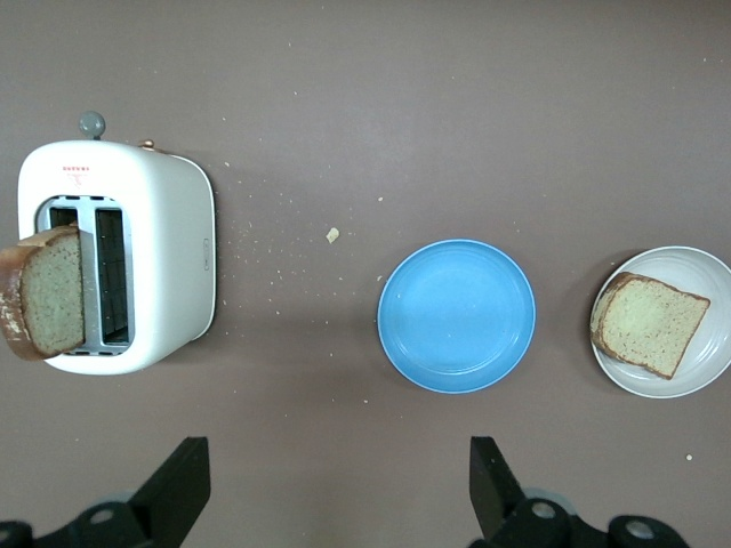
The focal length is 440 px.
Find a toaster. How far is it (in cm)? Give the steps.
Location: (141, 206)
Opposite edges: (117, 143), (117, 373)
Span in the image = 373 − 143 = 230 px
Real span ≈ 21.6 cm
Distance from the camera = focal length × real span / span in the image = 440 × 21.6 / 230 = 41.3 cm
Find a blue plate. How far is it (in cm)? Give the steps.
Location: (458, 303)
Opposite edges: (378, 316), (535, 316)
Span in the image = 535 − 378 = 157 px
Real span ≈ 19.7 cm
Distance from the camera = focal length × real span / span in the image = 440 × 19.7 / 157 = 55.2 cm
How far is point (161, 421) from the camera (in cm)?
59.8
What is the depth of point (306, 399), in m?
0.594
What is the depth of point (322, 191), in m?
0.556
